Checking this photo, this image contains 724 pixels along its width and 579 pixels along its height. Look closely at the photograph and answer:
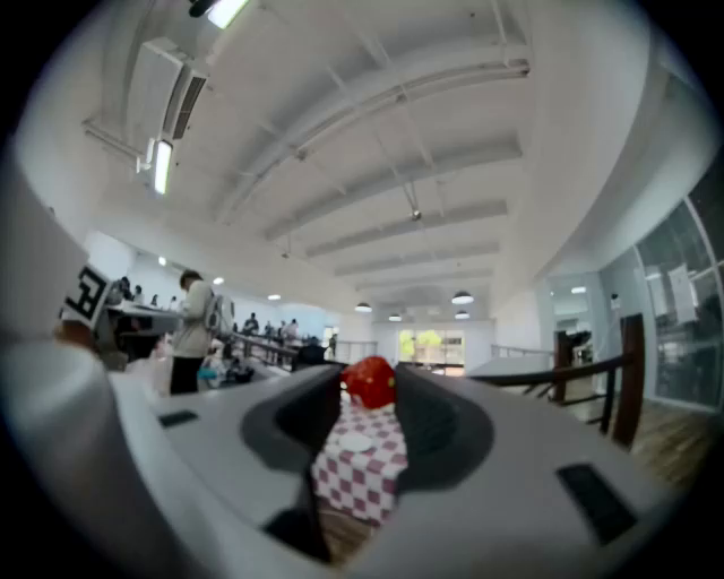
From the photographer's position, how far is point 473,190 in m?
2.619

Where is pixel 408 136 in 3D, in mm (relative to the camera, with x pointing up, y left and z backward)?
(2077, -585, -1866)

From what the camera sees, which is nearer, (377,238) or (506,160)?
(506,160)

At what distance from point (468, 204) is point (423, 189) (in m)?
1.056

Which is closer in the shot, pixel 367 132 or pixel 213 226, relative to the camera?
pixel 367 132

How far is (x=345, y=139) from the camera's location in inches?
77.25

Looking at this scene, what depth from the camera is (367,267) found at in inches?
239.31

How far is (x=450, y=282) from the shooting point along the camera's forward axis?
232.30 inches

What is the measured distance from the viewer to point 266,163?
1987 mm

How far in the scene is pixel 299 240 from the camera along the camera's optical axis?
16.001 feet

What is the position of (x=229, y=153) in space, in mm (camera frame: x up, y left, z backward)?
(2122, 2188, -1842)

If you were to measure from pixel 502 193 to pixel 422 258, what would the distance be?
2895 millimetres

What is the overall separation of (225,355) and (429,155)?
12.788ft

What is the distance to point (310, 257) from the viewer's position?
5591 millimetres

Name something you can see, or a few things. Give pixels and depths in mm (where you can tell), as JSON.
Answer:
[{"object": "plate", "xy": [358, 442], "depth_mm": 669}, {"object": "strawberry", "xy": [370, 385]}]

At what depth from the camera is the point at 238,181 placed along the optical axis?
241.6cm

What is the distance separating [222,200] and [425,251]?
5443 mm

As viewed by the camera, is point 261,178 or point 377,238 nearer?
point 261,178
